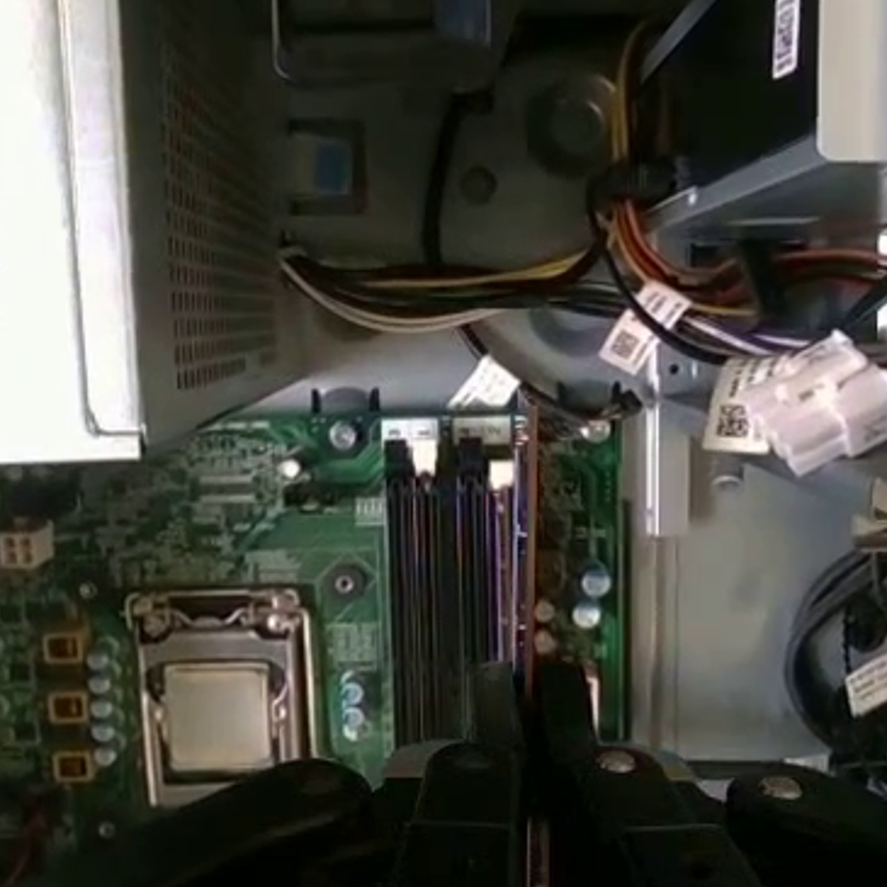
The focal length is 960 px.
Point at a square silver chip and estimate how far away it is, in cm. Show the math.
Location: (219, 715)
Opposite edges: (156, 721), (270, 721)
Size in the image = 270 - 156 = 114 px
Physical size: about 3.3 cm
Depth = focal length * physical size / size in the image = 960 * 3.3 / 114 = 27.8 cm
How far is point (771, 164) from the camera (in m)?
0.147
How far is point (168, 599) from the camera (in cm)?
27.8
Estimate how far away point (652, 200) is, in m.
0.222
